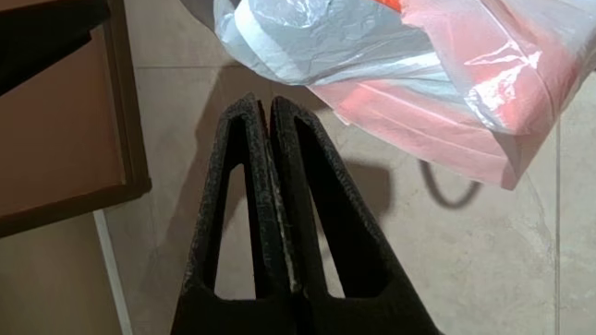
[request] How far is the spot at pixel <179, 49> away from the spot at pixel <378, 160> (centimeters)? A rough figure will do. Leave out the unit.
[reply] 33
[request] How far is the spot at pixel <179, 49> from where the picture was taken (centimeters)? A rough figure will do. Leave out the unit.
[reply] 76
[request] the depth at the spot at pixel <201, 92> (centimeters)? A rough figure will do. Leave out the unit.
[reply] 75
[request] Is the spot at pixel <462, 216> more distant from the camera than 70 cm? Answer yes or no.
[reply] No
